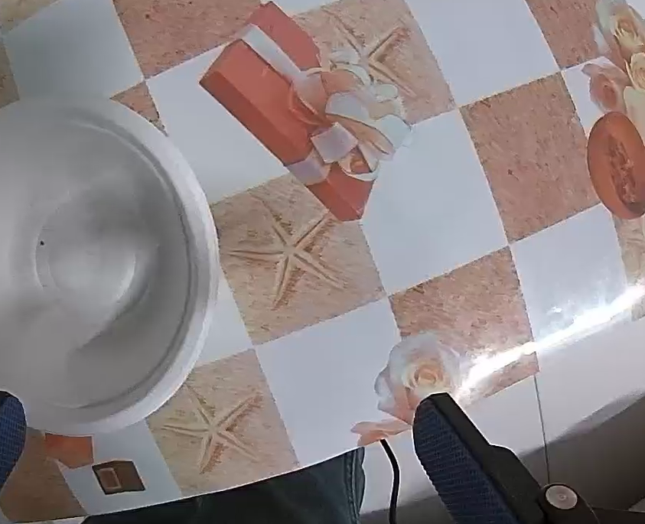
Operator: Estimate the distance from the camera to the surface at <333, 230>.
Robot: 8.0 inches.
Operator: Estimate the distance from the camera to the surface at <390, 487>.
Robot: 32.7 inches.
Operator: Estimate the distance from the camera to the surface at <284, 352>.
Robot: 8.1 inches.
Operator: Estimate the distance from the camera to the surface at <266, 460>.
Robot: 8.3 inches.
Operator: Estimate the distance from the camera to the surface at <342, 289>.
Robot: 8.1 inches.
